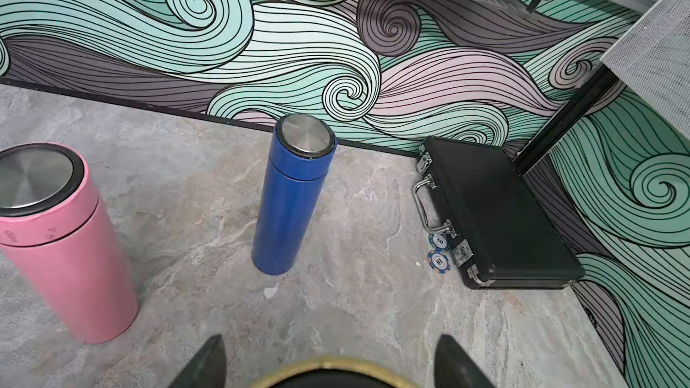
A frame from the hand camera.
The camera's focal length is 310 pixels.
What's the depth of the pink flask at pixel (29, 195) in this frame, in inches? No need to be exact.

8 in

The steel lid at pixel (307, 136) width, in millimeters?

58 mm

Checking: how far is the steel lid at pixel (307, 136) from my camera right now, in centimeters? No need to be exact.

30 cm

